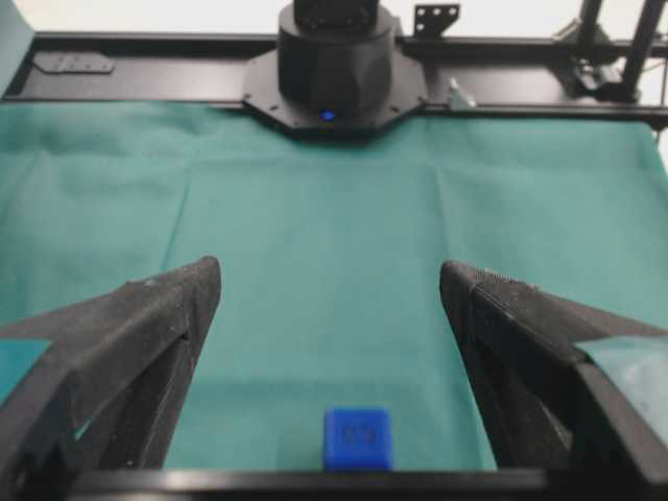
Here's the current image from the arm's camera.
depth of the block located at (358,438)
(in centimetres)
38.9 cm.
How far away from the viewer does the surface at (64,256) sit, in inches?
22.0 in.
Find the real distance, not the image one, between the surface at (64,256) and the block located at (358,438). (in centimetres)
31.1 cm.
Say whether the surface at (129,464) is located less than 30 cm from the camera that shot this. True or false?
True.
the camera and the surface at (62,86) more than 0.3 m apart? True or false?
True.
